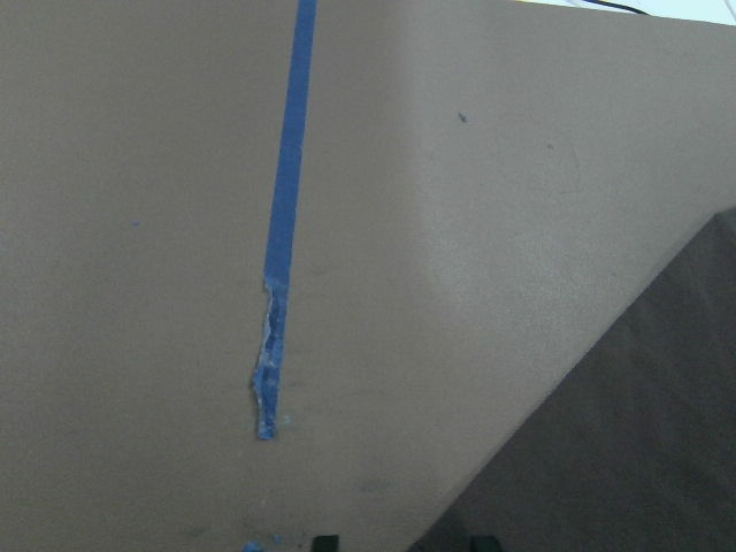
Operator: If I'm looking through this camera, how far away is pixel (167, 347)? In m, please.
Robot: 0.185 m
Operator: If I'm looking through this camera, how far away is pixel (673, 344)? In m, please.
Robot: 0.205 m
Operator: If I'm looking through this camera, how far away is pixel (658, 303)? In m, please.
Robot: 0.214 m
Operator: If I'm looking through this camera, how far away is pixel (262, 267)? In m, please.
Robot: 0.205 m
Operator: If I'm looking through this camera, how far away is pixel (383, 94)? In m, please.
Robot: 0.260 m
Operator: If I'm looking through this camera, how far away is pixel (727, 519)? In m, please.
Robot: 0.174 m
